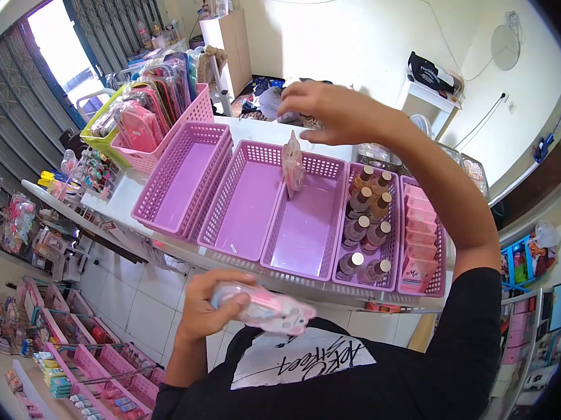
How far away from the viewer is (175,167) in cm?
43.1

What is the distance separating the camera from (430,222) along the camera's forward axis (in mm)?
369

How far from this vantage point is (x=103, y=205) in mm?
459

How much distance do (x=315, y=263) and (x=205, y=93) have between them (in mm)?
482

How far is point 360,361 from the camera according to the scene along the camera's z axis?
0.714 feet

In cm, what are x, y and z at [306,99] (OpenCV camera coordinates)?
(3.5, -14.2, 25.1)

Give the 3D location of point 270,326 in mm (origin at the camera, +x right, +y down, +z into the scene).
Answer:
(-12, 171, 283)

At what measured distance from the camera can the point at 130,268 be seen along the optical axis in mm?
1388

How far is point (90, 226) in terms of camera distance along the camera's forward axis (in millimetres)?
624

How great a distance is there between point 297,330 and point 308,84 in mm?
350

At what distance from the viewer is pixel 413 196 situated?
0.393m

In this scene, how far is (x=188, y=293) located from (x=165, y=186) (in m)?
0.260

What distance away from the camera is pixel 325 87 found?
0.239m

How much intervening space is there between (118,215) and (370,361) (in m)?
0.617

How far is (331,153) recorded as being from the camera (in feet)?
1.695

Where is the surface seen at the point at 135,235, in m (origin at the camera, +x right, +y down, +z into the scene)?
(-0.644, 0.120, 0.803)
